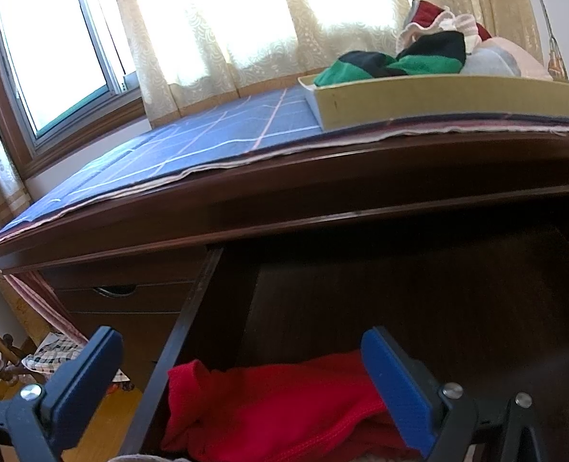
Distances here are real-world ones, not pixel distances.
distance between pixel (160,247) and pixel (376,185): 169 millimeters
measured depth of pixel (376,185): 176 millimeters
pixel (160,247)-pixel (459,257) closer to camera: pixel (160,247)
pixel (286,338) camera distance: 238 millimeters
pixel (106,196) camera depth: 198 millimeters
